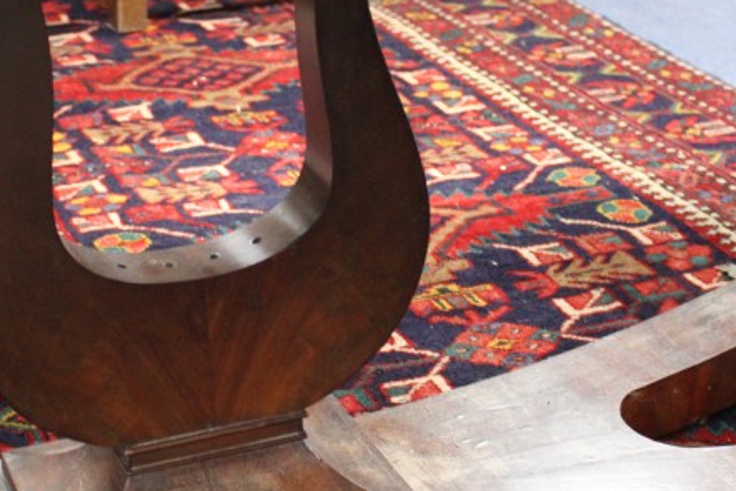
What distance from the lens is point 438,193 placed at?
2137mm

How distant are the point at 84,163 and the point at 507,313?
68 centimetres

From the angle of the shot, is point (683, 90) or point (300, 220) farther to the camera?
point (683, 90)

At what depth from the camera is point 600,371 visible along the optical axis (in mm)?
1499

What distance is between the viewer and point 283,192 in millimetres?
2136

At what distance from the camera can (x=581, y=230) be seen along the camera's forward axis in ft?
6.68

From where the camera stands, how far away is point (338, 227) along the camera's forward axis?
1.22m

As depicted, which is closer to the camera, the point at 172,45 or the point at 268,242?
the point at 268,242

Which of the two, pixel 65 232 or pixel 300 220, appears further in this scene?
pixel 65 232

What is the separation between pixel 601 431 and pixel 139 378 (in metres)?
0.42

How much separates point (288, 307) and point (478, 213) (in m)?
0.88

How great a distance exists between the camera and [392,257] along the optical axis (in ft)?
4.11

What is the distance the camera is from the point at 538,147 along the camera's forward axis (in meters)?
2.29

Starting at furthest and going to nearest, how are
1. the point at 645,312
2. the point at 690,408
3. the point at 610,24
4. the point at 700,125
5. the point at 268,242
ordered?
the point at 610,24
the point at 700,125
the point at 645,312
the point at 690,408
the point at 268,242

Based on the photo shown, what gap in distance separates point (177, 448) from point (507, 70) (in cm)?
146

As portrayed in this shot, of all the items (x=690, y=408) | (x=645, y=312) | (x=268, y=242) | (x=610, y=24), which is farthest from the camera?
(x=610, y=24)

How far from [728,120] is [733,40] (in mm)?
392

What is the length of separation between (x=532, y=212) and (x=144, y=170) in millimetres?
506

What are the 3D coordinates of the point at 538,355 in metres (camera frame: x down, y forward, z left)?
(0.11, 1.74, -0.17)

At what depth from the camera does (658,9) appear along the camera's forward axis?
290 centimetres

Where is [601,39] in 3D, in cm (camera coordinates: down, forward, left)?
(-33, 273, -37)

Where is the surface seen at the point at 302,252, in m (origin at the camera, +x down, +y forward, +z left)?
(0.00, 1.21, 0.05)

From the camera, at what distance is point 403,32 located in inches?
109
